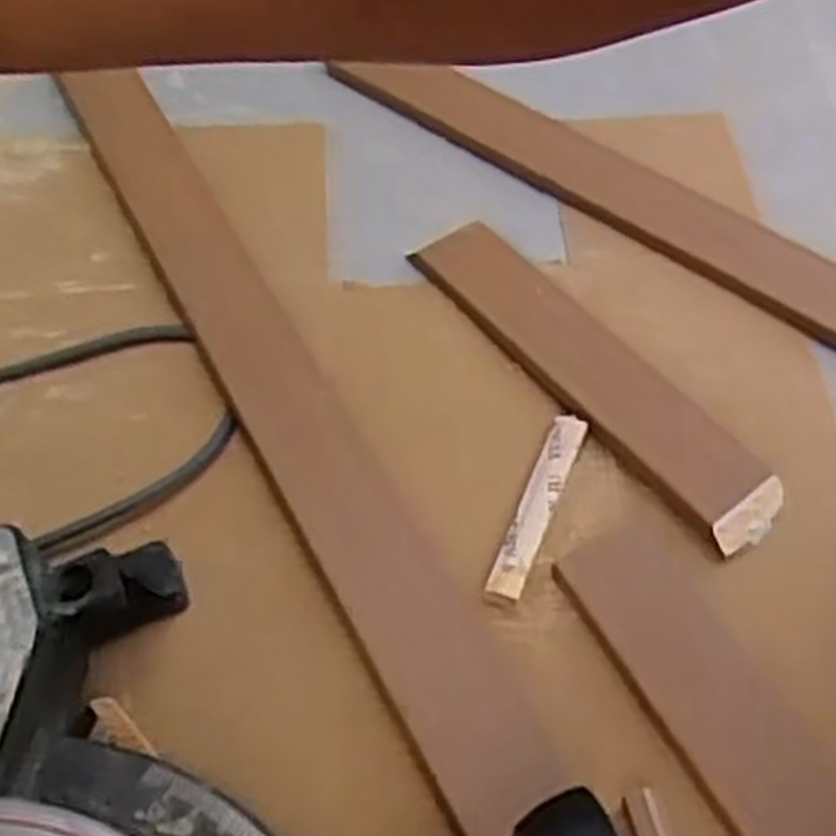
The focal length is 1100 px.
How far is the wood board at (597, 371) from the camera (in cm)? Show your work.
Edge pixels: (451, 234), (767, 534)
Physical size ≈ 24.9 cm
Apparent size = √((767 - 451)² + (534 - 234)²) = 436 px
Depth = focal length × physical size / apparent size = 1100 × 24.9 / 436 = 62.8 cm
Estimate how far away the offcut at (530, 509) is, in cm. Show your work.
Edge pixels: (573, 415), (497, 602)
Physical size ≈ 10.4 cm
Apparent size = √((573 - 497)² + (602 - 415)²) = 202 px
Depth = focal length × physical size / apparent size = 1100 × 10.4 / 202 = 56.6 cm
